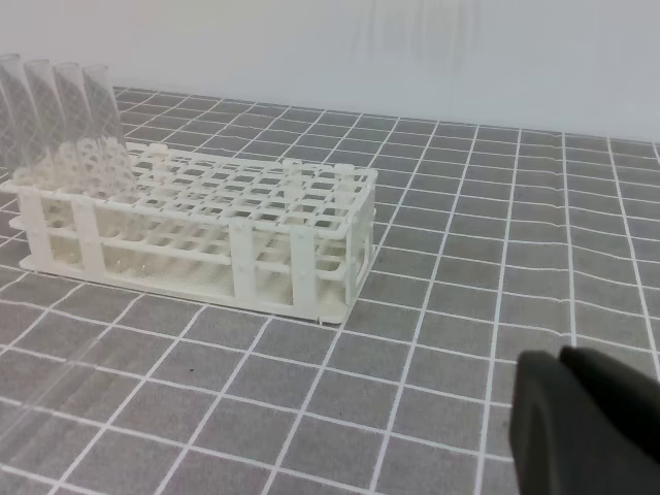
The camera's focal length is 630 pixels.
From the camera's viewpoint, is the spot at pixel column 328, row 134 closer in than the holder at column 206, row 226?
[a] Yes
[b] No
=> b
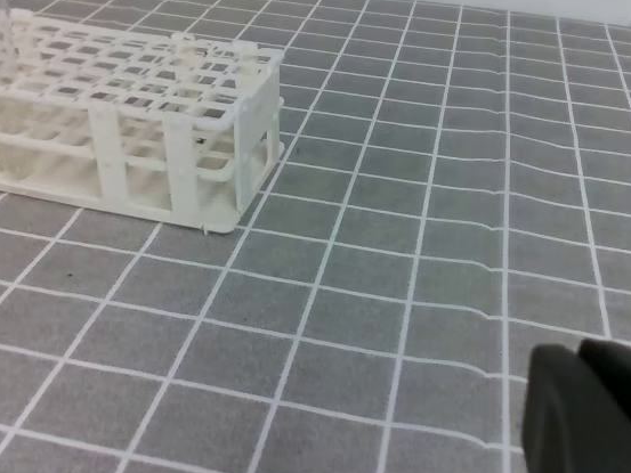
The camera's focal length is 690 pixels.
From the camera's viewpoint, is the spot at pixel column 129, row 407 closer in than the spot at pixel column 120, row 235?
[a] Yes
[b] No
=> a
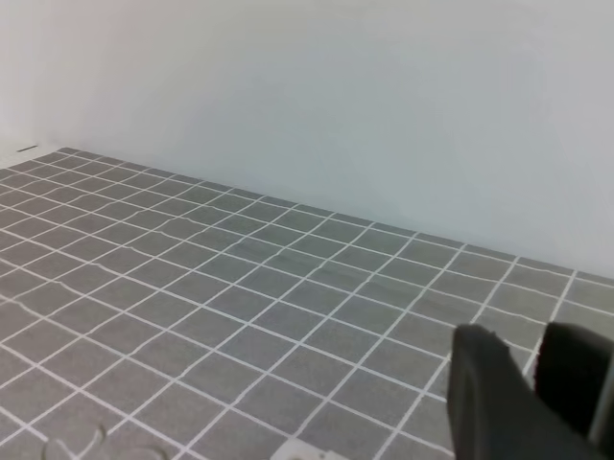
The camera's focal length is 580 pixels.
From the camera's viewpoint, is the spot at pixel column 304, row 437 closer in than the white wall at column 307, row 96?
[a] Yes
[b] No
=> a
